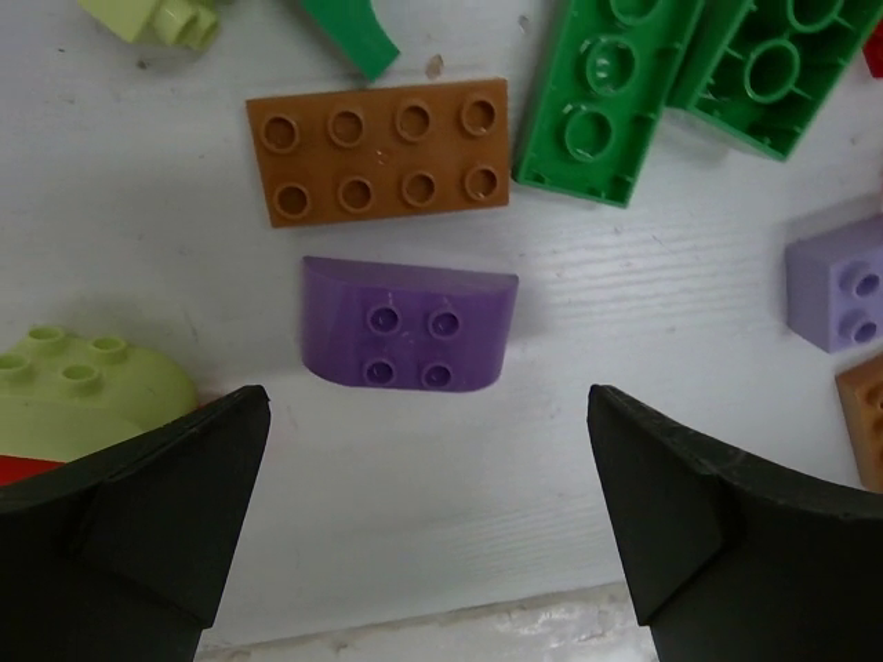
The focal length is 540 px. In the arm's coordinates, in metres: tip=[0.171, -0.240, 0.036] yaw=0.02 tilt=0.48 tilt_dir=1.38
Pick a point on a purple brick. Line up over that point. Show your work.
Purple brick: at (384, 324)
Spot straight below the gripper: (423, 390)
Offset right in the image: about -0.010 m
Offset up in the image: about 0.020 m
Image right, in the arm's axes = (cos(yaw), sin(yaw)) = (cos(0.02), sin(0.02)) = (1.000, 0.020)
Image up, in the arm's axes = (-sin(yaw), cos(yaw)) = (-0.020, 1.000)
Move = offset right * image right + offset up * image up = -0.010 * (1.000, 0.020) + 0.020 * (-0.020, 1.000) = (-0.010, 0.020) m
New position = tip + move = (0.171, -0.240) + (-0.010, 0.020) = (0.161, -0.220) m
Distance to move = sqrt((-0.010)^2 + 0.020^2) = 0.022 m
Lined up before moving (within 0.02 m)? 0.022 >= 0.02, so no
